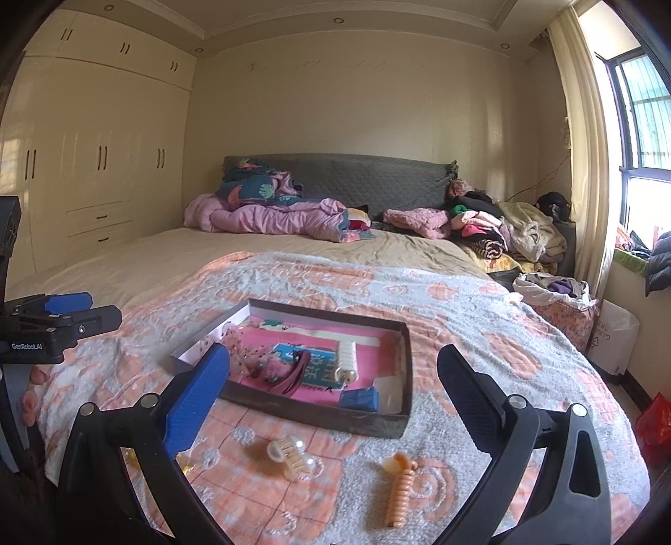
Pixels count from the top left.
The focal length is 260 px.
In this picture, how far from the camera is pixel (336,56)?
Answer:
189.3 cm
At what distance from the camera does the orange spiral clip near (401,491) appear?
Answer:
16.1 cm
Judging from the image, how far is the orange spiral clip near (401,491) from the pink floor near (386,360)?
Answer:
22.5 cm
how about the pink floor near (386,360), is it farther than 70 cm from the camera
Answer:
no
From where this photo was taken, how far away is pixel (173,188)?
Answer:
244.7 cm
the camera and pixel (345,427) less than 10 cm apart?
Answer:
no
